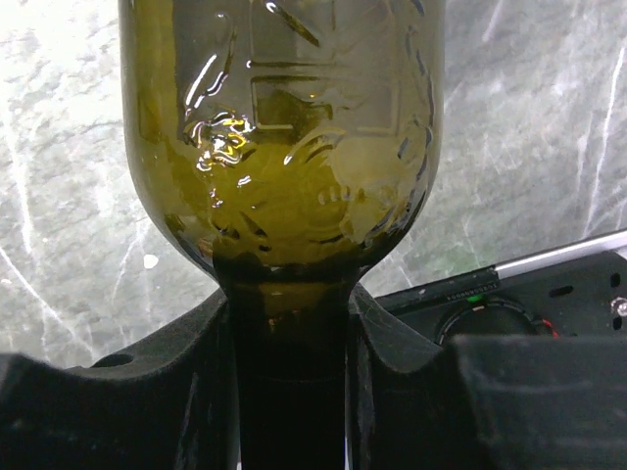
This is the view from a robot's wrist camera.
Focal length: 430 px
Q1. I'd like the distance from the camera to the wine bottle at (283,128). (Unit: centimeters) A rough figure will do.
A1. 9 centimeters

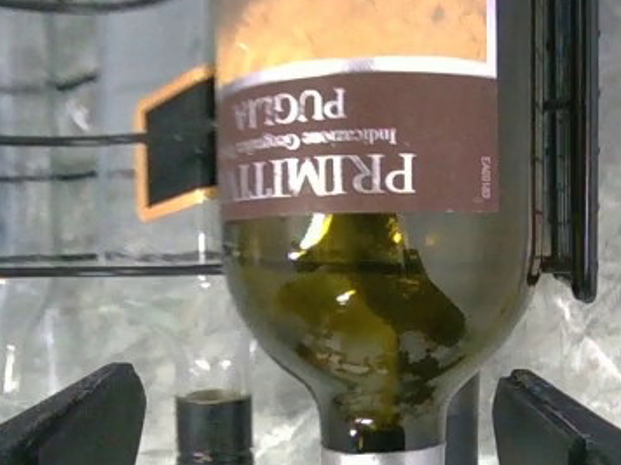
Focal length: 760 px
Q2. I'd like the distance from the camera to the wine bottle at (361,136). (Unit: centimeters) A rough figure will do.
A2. 14 centimeters

